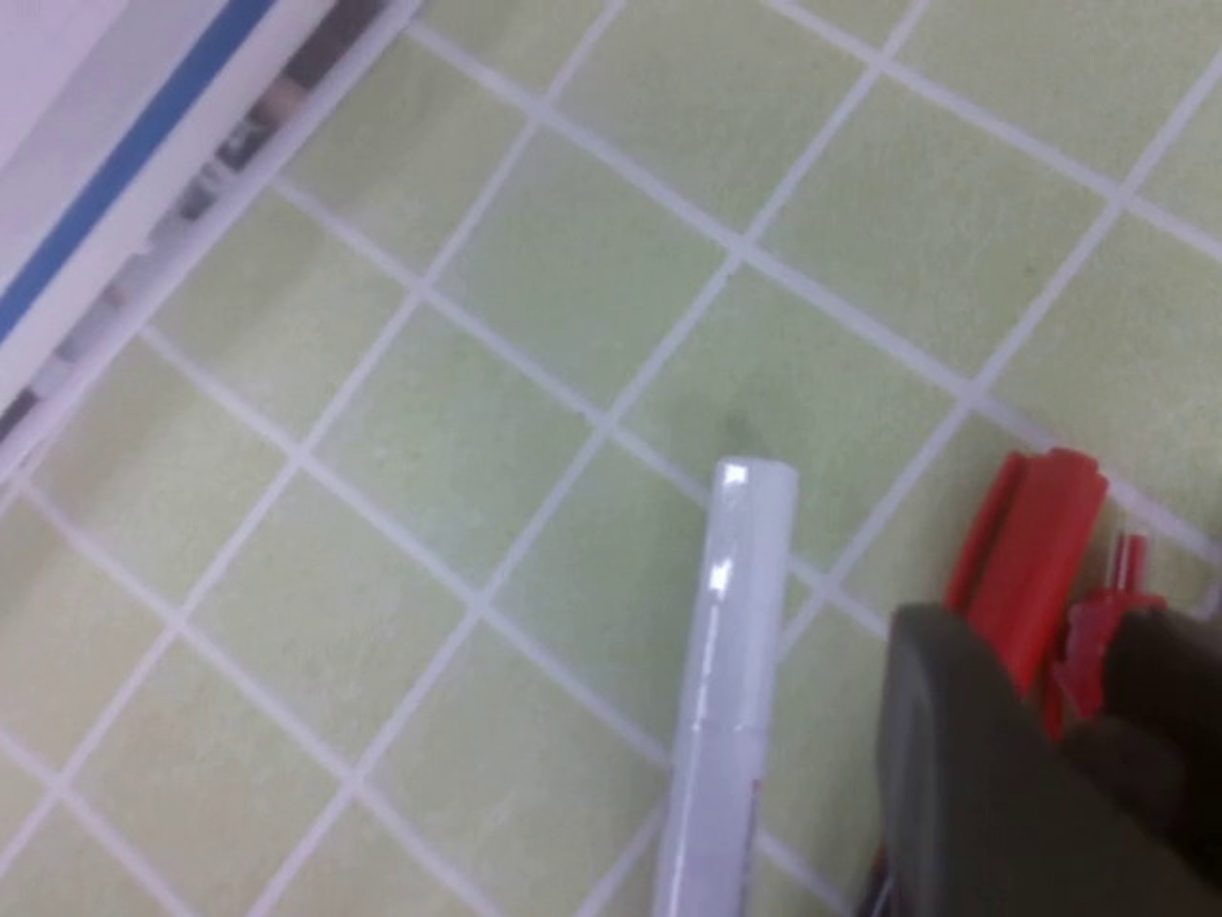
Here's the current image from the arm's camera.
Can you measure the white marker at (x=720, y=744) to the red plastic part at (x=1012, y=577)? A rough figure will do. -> ~52 millimeters
